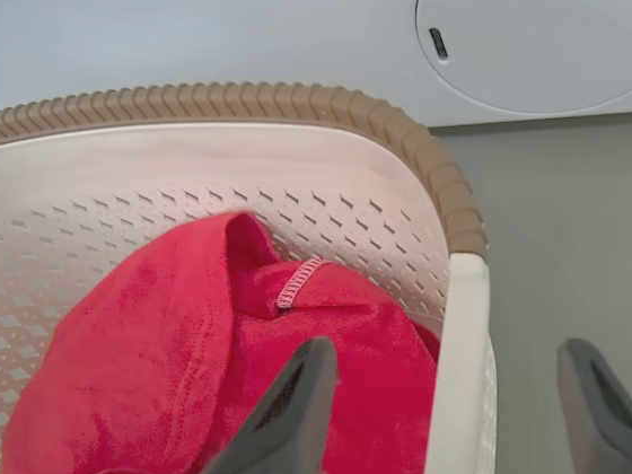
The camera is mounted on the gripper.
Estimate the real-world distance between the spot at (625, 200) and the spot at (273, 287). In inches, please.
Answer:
6.5 inches.
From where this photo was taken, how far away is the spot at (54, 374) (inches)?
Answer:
9.2 inches.
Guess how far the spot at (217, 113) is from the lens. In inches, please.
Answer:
7.2 inches.
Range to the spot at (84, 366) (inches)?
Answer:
9.1 inches.
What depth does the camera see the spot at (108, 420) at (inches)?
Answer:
8.5 inches.
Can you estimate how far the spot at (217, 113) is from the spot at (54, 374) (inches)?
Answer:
5.0 inches.
